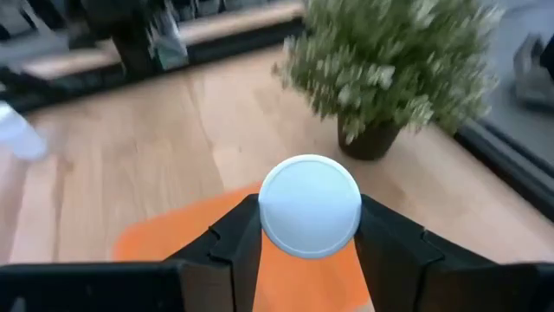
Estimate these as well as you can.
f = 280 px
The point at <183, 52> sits 514 mm from the camera.
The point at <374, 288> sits 83 mm from the camera.
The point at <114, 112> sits 448 mm from the camera.
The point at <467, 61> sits 228 mm from the camera.
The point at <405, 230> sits 73 mm from the camera.
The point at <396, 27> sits 209 mm from the camera.
